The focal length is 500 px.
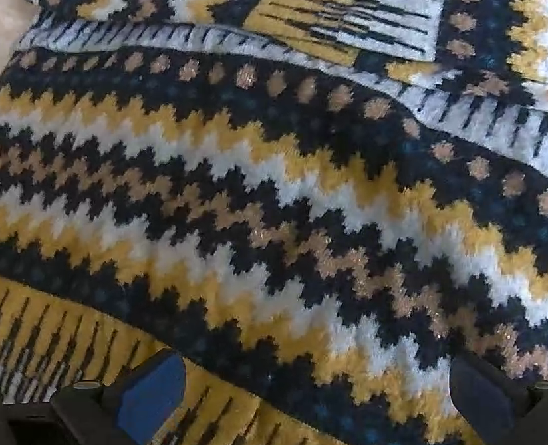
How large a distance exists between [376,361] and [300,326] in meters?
0.032

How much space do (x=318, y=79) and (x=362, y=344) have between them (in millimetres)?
117

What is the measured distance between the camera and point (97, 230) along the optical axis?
22.6cm

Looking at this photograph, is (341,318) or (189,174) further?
(189,174)

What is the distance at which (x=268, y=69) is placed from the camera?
231 millimetres

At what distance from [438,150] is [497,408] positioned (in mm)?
126

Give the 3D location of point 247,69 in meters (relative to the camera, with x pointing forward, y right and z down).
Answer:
(0.235, -0.014, -0.075)

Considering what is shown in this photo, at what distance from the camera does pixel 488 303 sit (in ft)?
0.564

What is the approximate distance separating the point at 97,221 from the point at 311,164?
0.105 metres

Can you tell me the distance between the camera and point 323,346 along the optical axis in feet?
0.606

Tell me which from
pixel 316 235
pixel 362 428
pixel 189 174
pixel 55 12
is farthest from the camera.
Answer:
pixel 55 12

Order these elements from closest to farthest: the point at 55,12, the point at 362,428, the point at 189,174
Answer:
1. the point at 362,428
2. the point at 189,174
3. the point at 55,12

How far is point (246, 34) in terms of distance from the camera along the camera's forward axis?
235 millimetres

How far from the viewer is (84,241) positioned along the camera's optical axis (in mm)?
226

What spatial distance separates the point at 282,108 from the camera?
22.6cm

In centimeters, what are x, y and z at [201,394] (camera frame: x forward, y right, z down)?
(18.5, -3.0, 6.7)

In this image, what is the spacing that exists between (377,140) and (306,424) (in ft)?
0.385

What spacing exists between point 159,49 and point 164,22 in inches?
0.65

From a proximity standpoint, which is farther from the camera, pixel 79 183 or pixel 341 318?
pixel 79 183

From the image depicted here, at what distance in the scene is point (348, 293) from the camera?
19.1 cm

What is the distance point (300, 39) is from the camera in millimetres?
225

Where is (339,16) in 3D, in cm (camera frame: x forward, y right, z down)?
(22.3, 3.0, -10.0)
